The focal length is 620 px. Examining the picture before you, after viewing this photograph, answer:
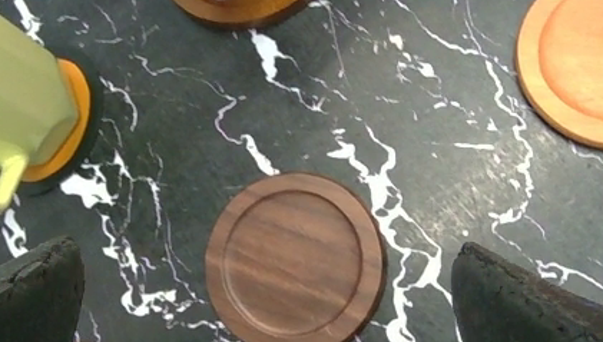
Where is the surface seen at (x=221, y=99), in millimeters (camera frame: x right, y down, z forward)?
(-44, -39, 334)

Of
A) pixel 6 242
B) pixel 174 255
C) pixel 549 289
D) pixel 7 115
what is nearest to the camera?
pixel 549 289

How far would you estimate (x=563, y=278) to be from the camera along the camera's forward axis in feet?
0.897

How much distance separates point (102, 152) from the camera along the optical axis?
0.345 meters

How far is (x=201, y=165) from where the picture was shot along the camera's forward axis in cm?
32.8

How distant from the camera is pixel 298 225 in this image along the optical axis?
0.989 feet

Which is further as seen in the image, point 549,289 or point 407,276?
point 407,276

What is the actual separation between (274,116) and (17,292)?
22.3 cm

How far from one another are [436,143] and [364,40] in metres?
0.066

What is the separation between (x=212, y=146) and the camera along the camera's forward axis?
329 millimetres

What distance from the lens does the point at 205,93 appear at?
33.7 cm

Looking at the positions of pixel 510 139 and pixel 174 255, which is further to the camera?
pixel 174 255

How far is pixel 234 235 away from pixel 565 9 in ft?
0.621

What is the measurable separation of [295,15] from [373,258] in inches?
5.38

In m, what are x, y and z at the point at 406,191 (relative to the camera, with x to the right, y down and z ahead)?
(0.050, 0.010, 0.298)

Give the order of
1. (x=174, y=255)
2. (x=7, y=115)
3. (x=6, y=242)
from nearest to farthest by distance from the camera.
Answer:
1. (x=7, y=115)
2. (x=174, y=255)
3. (x=6, y=242)

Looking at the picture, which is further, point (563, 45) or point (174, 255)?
point (174, 255)

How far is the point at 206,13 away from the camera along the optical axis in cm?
33.4

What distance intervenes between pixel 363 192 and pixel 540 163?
3.23 inches

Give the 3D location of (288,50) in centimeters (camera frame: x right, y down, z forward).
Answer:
(-0.7, -6.4, 33.0)

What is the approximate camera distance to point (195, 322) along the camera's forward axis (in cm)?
31.0

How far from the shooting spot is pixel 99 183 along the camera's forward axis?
1.120 feet

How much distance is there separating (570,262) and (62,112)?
0.853ft
